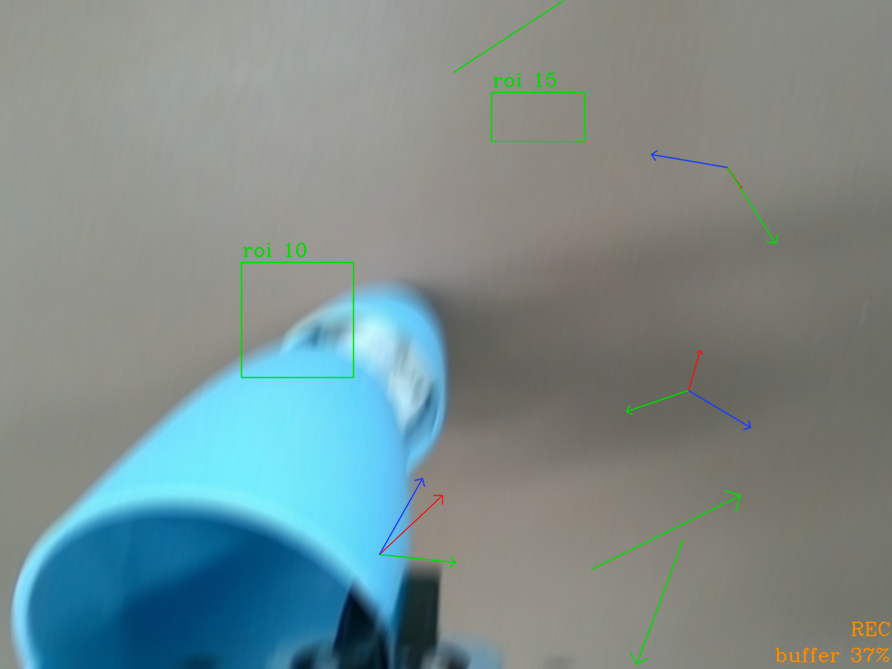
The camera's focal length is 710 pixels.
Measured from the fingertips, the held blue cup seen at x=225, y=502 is 6 cm away.
